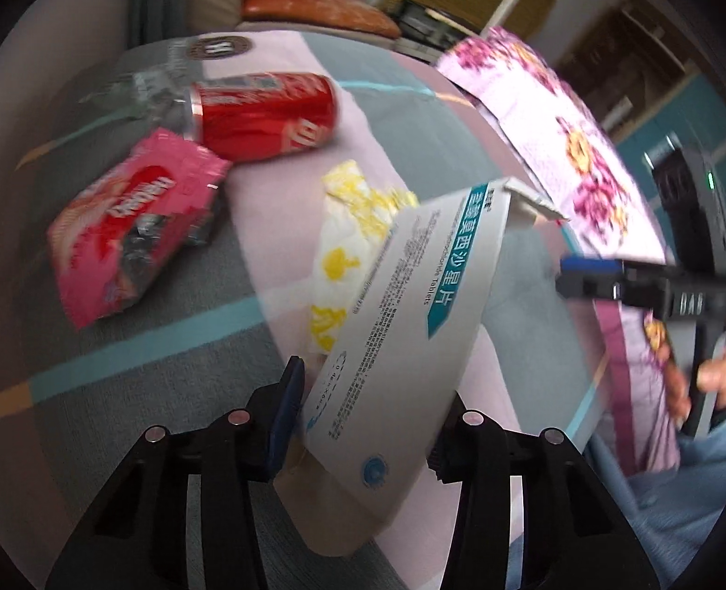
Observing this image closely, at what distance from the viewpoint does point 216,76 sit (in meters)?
0.18

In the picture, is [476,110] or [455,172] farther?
[476,110]

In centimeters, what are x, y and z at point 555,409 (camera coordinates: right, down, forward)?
(17.4, 10.2, 19.9)

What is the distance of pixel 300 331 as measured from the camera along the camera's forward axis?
0.464 feet

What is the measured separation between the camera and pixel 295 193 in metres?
0.17

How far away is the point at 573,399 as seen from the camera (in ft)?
0.70

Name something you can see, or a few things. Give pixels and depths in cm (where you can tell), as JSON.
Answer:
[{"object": "pink wrapper", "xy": [134, 224], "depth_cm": 9.0}, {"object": "white medicine box", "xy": [408, 326]}]

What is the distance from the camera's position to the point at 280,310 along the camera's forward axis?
141mm

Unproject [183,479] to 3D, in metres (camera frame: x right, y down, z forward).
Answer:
(-0.050, 0.052, 0.055)

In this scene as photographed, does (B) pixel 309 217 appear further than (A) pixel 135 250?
Yes

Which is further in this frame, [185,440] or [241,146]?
[241,146]

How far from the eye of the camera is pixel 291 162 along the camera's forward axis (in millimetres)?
177

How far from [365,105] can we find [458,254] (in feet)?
0.74

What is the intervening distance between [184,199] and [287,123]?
74 mm

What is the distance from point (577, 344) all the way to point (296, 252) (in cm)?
29.7

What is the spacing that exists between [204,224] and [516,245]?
259 mm

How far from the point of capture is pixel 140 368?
103 millimetres

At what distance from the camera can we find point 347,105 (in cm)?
22.5
